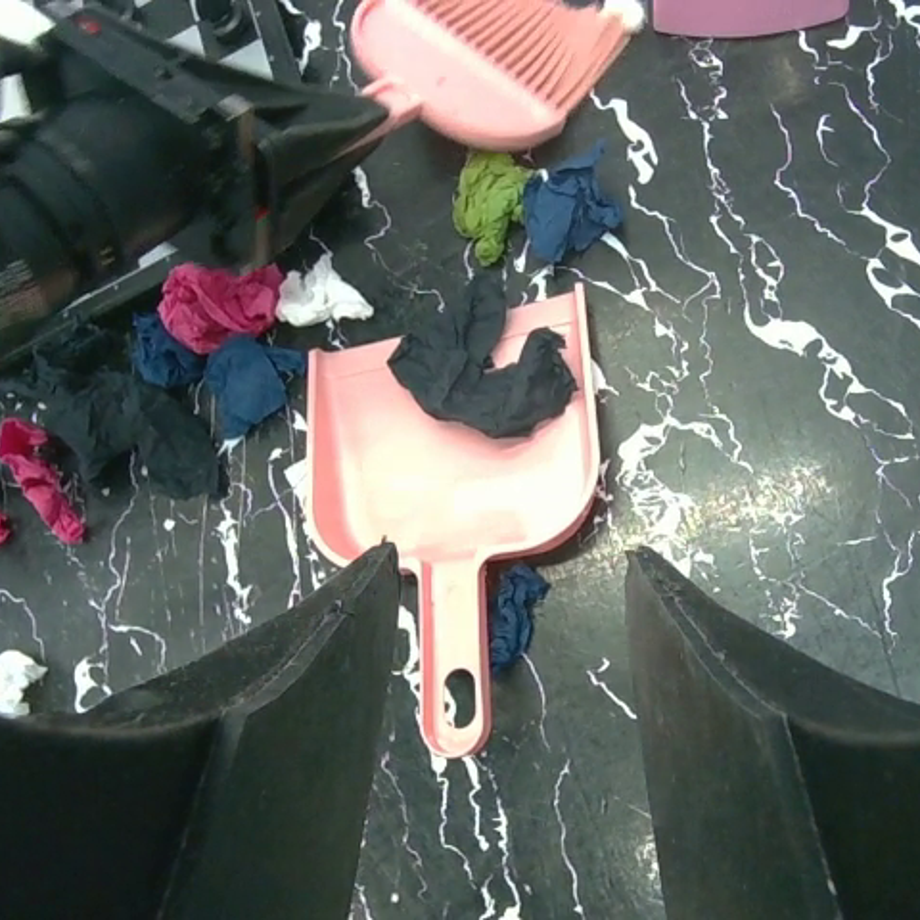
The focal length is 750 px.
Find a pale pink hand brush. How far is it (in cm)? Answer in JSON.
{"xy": [501, 71], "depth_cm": 37.7}
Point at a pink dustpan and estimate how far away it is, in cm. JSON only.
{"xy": [462, 499], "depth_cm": 35.6}
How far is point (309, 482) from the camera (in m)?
0.357
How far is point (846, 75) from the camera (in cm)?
35.1
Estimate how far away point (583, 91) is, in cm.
38.5
